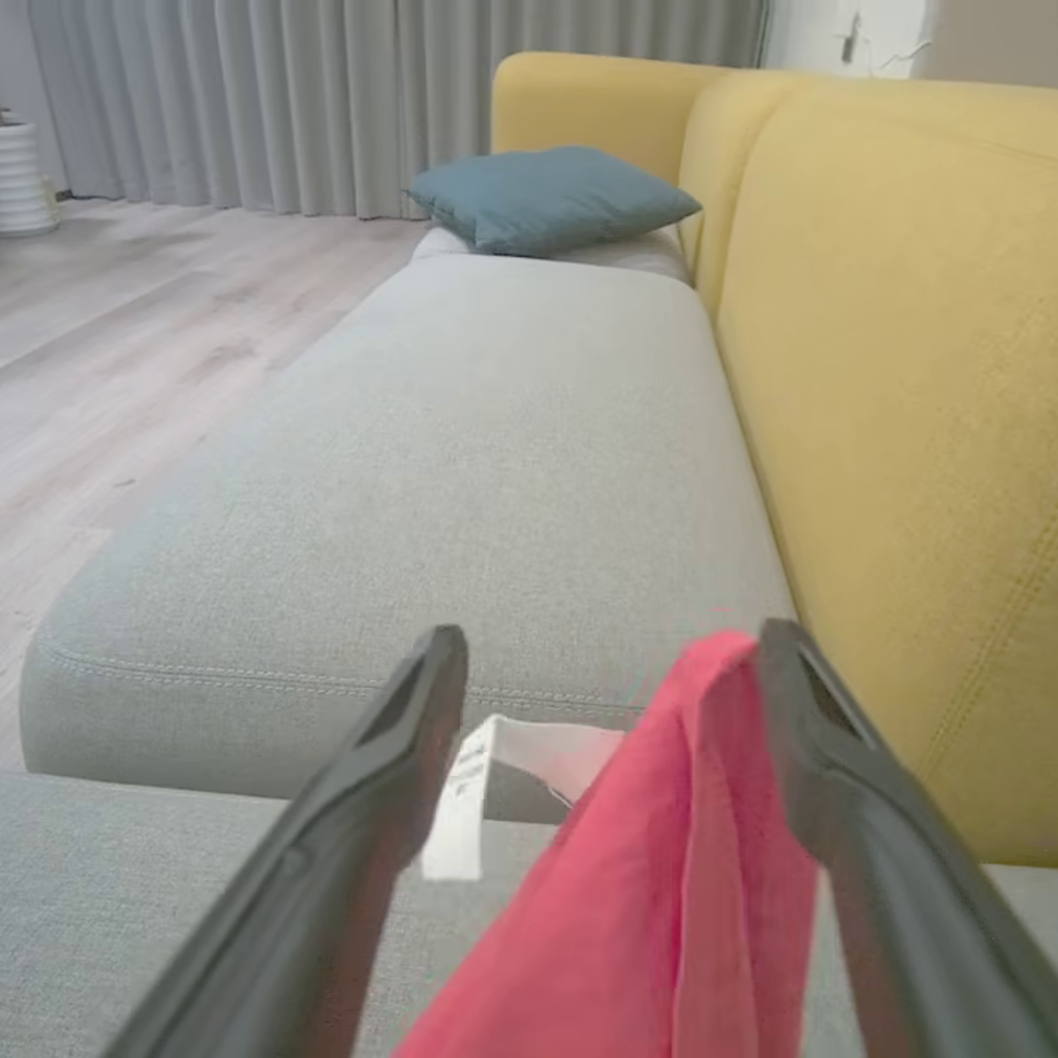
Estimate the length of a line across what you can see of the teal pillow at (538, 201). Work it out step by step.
True size ≈ 49.3 cm
Opposite edges: (431, 212), (677, 189)
Size in pixels = √((677 − 431)² + (212 − 189)²) = 247 px
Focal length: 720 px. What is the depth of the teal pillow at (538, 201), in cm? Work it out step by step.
Distance from the camera = focal length × true size ÷ size in pixels = 720 × 49.3 ÷ 247 = 143.7 cm
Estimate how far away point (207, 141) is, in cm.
308.6
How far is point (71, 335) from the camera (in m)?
1.819
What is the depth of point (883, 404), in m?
0.494
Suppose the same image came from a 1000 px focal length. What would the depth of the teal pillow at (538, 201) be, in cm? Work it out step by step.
Distance from the camera = focal length × true size ÷ size in pixels = 1000 × 49.3 ÷ 247 = 199.6 cm
